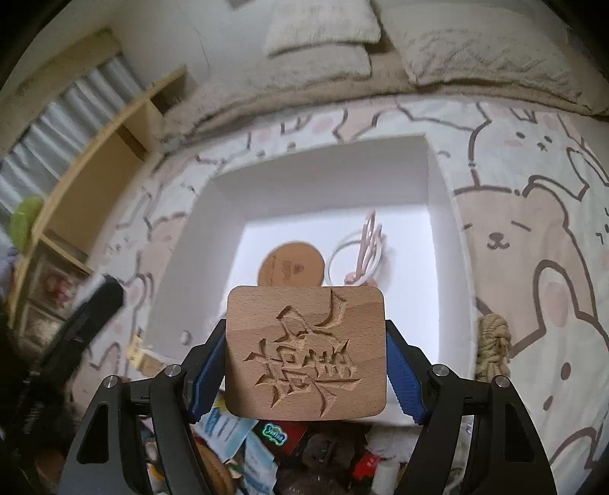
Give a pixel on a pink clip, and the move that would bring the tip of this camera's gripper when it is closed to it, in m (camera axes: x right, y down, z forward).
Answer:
(364, 248), offset (0.062, -0.051, 0.123)

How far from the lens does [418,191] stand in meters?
0.271

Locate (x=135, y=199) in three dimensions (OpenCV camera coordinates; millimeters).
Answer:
(-628, -227, 671)

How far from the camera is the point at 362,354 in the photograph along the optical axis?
9.6 centimetres

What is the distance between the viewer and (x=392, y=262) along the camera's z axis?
269mm

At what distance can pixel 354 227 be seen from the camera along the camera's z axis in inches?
12.32

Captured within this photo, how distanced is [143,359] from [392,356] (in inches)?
16.36

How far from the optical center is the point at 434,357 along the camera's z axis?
0.656 feet

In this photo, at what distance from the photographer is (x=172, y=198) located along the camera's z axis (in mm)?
585

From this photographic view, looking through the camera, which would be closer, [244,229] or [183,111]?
[244,229]

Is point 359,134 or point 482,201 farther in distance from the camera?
point 359,134

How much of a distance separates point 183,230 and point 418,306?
1.001ft

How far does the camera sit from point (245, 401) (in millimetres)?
89

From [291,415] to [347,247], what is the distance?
24.0cm

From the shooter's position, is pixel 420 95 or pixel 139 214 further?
pixel 139 214

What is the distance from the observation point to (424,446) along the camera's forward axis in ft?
0.140

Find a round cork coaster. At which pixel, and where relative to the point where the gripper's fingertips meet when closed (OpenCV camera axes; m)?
[291, 264], offset (-0.022, -0.032, 0.184)

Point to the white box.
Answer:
[442, 213]

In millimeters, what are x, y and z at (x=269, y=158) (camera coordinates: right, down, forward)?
(-48, -131, 276)

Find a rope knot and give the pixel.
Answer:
[492,342]

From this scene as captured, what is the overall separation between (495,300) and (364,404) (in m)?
0.219

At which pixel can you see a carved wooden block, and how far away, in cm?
(306, 352), 9.6 cm
